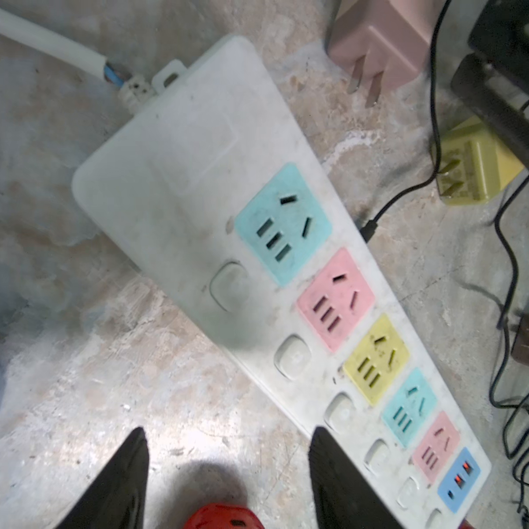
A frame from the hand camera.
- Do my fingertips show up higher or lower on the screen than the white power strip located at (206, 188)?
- lower
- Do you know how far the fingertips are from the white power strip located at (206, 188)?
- 7.8cm
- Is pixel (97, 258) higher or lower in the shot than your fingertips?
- higher
